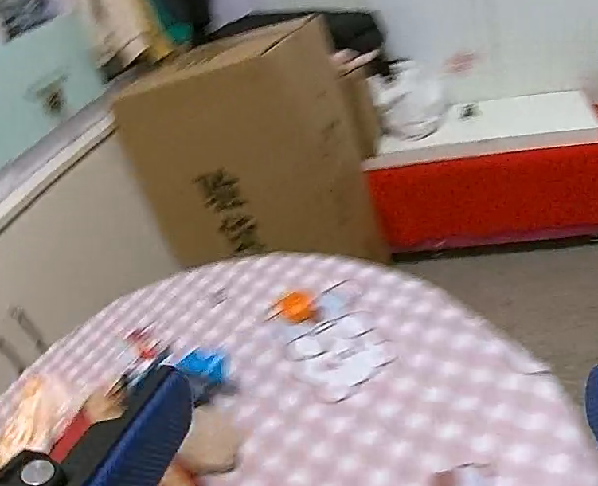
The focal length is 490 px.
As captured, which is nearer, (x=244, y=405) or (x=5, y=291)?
(x=244, y=405)

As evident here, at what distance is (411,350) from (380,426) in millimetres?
68

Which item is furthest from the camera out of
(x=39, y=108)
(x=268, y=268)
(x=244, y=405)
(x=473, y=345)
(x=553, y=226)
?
(x=553, y=226)

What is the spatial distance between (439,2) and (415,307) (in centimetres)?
127.5

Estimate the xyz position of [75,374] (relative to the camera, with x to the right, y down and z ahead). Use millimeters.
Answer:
(-242, 137, 471)

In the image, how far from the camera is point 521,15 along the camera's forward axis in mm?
1271

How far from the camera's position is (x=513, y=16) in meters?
1.281

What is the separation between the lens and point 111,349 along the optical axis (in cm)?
48.5

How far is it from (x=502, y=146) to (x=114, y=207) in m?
1.016

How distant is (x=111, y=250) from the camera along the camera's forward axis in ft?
3.558

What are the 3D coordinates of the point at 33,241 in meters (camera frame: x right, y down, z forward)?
(-0.540, 0.001, 0.886)

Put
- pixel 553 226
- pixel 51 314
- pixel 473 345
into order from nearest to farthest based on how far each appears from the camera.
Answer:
1. pixel 473 345
2. pixel 51 314
3. pixel 553 226

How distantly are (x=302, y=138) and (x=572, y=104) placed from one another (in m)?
0.880

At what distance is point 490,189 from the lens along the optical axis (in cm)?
127.5

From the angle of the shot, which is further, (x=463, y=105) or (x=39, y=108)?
(x=463, y=105)

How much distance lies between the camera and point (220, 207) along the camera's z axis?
3.702 ft

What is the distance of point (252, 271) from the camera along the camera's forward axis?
0.513 m

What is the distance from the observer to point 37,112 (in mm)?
987

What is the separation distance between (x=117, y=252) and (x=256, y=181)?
0.372 m

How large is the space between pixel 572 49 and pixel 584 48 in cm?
4.0

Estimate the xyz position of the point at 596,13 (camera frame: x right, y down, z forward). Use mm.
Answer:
(875, -709, 1174)

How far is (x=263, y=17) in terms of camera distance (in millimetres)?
1400

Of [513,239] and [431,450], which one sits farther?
[513,239]
